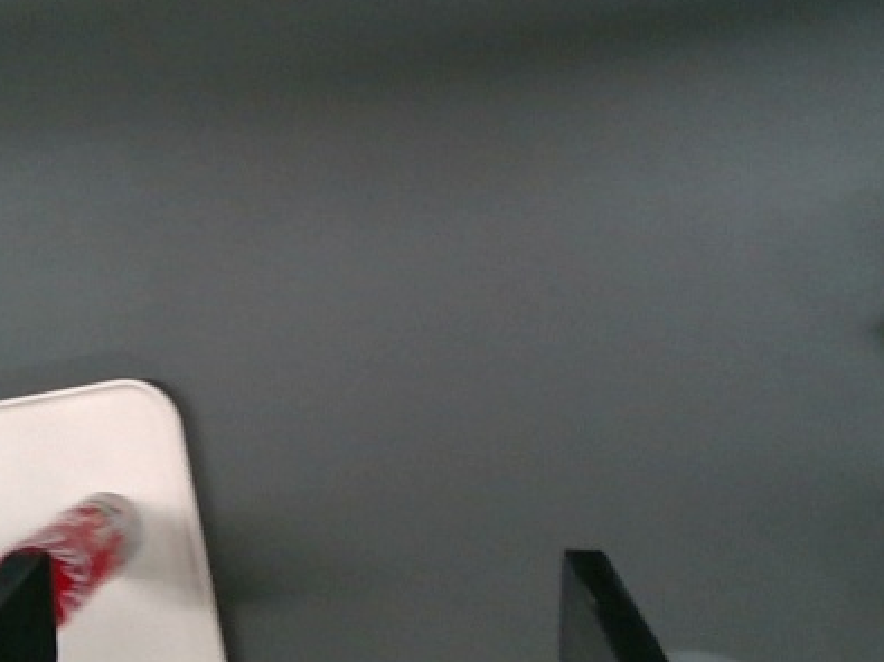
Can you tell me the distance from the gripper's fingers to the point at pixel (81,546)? 37.0cm
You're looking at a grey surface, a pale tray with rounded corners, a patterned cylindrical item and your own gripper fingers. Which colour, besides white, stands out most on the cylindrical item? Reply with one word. Red
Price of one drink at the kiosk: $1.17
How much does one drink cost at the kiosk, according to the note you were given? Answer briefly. $1.17
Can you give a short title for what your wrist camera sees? Gripper above a mostly empty grey surface
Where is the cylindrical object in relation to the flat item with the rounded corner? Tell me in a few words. Lying on top of it
